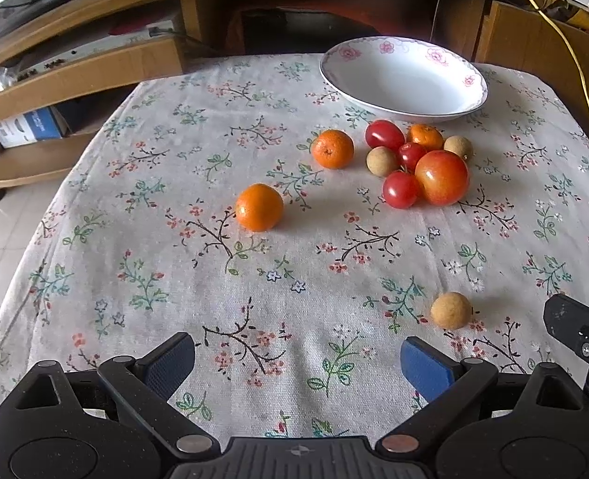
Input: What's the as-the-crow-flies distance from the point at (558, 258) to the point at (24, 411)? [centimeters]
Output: My estimate is 33.0 centimeters.
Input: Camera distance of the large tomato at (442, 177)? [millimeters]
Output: 242 millimeters or so.
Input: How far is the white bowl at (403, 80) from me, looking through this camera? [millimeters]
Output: Depth: 370 millimeters.
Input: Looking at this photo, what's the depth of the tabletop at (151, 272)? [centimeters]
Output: I'd say 24.0 centimeters.
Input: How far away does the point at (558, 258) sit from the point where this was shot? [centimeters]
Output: Somewhere near 22.7 centimeters.
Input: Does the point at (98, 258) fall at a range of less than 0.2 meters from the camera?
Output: No
